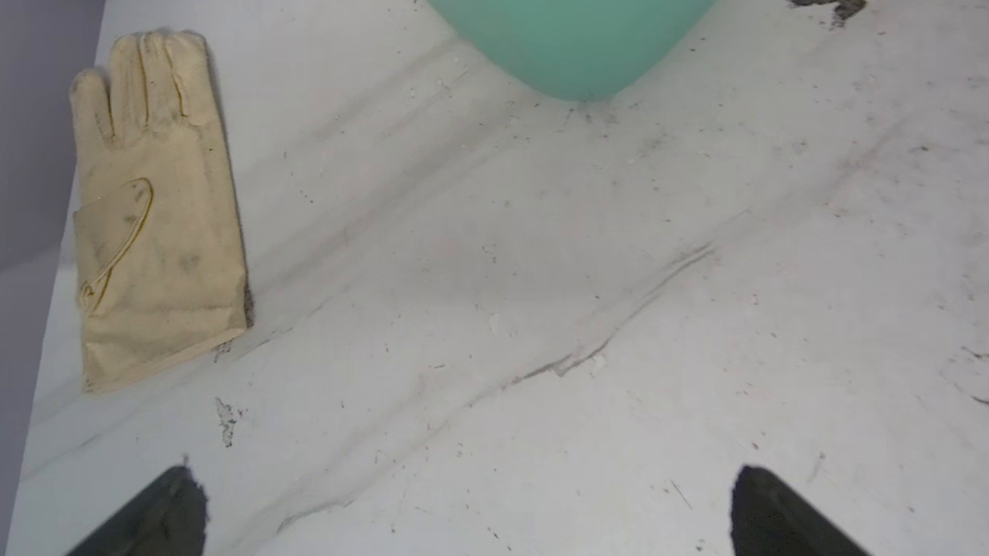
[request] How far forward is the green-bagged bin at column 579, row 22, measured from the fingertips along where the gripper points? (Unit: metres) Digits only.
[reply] 0.151
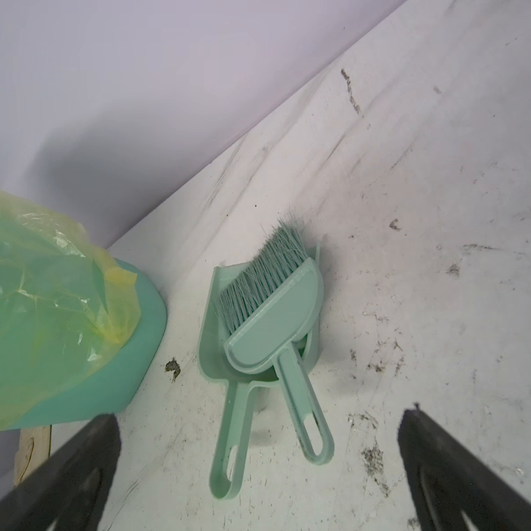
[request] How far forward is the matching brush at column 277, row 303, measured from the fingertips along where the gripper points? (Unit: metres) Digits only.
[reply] 0.169
